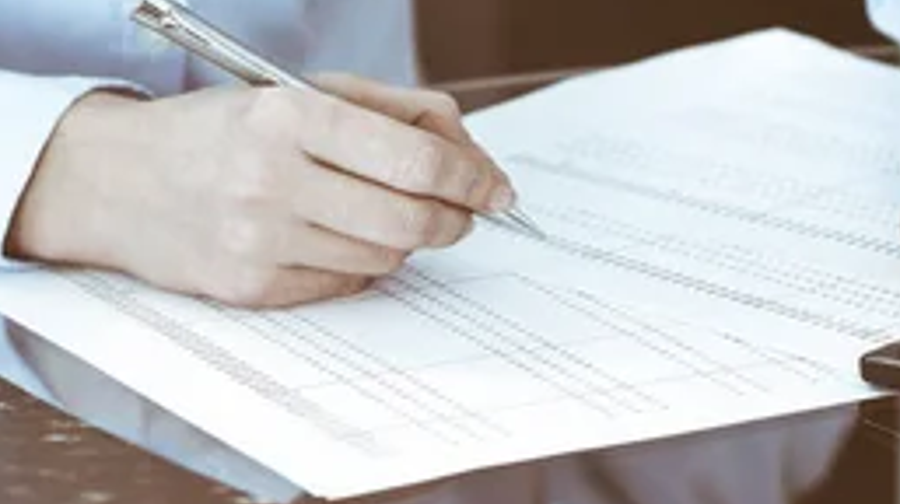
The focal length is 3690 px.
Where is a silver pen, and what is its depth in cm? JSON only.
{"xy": [253, 68], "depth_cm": 101.8}
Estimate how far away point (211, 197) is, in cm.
97.8
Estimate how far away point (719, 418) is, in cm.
89.6
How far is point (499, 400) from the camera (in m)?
0.907
